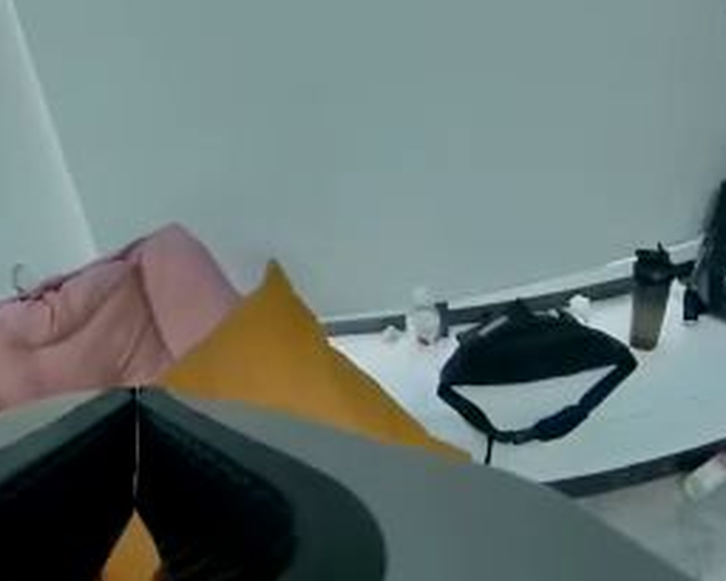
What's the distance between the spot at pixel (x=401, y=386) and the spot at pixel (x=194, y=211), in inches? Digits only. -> 25.6
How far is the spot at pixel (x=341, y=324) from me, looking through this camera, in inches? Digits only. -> 46.6
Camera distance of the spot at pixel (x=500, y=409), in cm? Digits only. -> 104.6
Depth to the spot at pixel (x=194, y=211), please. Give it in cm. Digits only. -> 97.3
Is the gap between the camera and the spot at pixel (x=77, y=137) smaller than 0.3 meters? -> nope
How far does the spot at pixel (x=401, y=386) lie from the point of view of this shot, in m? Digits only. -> 1.110
